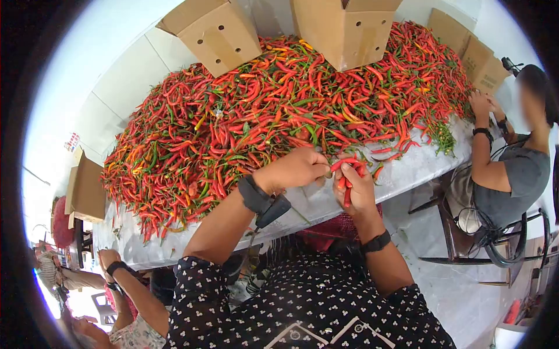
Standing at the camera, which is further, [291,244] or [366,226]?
[291,244]

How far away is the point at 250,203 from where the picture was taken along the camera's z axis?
0.881ft

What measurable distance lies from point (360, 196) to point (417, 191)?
1.078 meters

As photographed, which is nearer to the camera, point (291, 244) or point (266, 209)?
point (266, 209)

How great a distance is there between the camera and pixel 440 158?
371 millimetres

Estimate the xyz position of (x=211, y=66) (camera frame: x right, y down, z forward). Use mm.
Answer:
(-216, -306, 350)

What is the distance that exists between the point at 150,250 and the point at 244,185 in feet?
1.332

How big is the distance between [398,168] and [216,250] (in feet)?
1.369

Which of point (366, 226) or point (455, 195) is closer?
point (366, 226)

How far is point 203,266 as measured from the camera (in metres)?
0.228

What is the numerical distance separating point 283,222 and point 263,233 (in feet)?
0.154

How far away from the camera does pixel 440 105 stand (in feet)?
1.296

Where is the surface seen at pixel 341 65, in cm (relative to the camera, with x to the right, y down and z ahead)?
(10.9, -28.5, 34.7)

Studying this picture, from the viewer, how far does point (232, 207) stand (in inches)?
10.51

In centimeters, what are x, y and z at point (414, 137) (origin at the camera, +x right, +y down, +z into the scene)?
(31.9, -12.9, 39.4)

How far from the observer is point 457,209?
563 mm

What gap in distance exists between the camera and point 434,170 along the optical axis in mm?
363

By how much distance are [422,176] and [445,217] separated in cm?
51.7

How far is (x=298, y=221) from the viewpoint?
36.0 cm

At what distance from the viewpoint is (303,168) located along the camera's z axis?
0.909 ft

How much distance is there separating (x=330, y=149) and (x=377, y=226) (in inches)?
7.80
